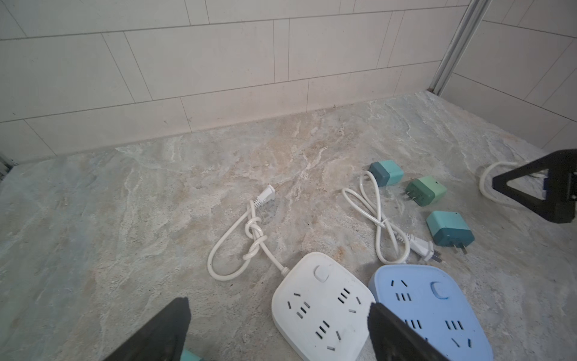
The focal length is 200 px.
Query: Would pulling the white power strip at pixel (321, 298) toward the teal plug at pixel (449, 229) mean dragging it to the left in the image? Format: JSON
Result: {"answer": "no"}
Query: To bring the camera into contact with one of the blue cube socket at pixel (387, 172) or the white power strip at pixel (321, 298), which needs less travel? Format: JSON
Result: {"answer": "the white power strip"}
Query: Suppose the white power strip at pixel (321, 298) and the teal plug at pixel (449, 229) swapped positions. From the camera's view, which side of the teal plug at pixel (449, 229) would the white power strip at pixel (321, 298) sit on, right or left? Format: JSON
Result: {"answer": "right"}
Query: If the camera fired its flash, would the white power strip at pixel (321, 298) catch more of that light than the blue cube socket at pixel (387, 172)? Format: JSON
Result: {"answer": "yes"}
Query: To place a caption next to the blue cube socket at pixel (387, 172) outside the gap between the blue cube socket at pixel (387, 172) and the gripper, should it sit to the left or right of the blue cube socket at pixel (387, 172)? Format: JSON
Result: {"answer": "right"}
